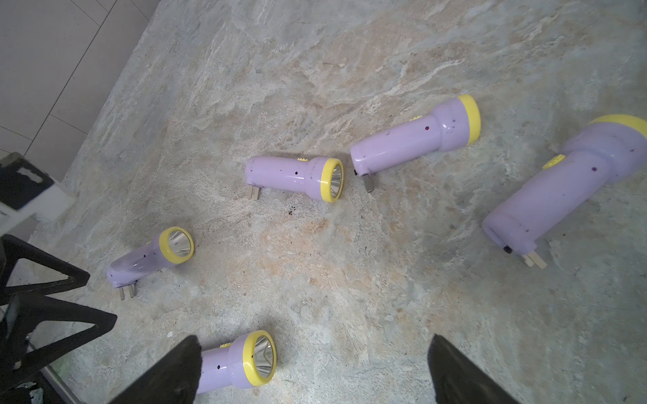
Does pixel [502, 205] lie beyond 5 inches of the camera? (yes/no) Yes
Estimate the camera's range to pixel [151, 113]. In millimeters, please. Around 451 millimeters
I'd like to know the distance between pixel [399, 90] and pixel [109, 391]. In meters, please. Around 0.54 meters
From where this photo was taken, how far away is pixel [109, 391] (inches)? Around 11 inches
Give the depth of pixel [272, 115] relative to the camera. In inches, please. Around 14 inches
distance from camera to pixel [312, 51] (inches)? Around 15 inches
